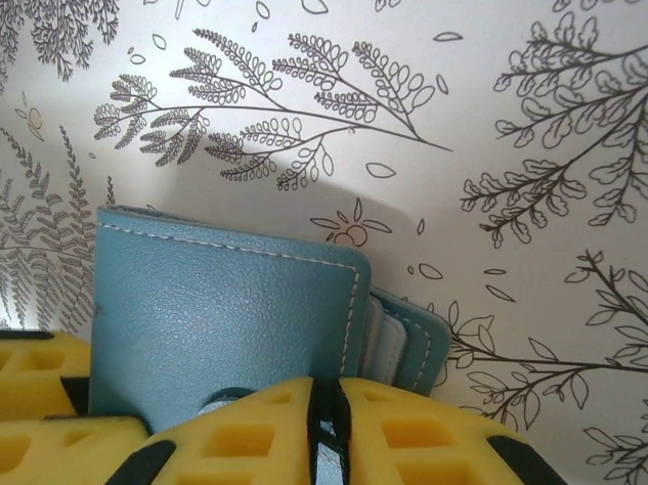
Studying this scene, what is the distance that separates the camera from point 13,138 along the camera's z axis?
0.506 feet

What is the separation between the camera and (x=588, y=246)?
6.8cm

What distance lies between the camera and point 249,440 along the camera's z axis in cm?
7.1

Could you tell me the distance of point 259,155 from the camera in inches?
3.86

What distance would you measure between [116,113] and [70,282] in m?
0.078

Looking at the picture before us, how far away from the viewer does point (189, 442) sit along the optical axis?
2.46 inches

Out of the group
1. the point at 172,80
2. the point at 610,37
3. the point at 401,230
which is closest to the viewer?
the point at 610,37

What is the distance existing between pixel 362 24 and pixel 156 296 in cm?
7.3

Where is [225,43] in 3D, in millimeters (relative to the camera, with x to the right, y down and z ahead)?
(-24, -48, 95)

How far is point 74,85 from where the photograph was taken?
12.7 cm

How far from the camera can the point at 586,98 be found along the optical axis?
63mm

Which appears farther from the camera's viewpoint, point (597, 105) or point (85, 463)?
point (85, 463)

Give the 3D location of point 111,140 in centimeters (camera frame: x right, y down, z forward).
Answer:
(-6.7, -3.2, 12.5)

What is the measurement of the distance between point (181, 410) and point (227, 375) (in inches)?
0.69

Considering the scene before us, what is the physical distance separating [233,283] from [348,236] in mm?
27

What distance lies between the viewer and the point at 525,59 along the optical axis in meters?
0.066

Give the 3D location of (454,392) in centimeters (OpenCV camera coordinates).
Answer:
(2.9, 3.3, 8.8)

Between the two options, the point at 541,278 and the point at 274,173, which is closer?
the point at 541,278

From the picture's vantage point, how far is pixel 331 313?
0.085 m

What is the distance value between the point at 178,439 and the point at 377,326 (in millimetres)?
44

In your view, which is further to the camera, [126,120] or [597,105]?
[126,120]

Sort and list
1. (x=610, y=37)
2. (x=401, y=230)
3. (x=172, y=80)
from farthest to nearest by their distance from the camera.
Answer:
1. (x=172, y=80)
2. (x=401, y=230)
3. (x=610, y=37)
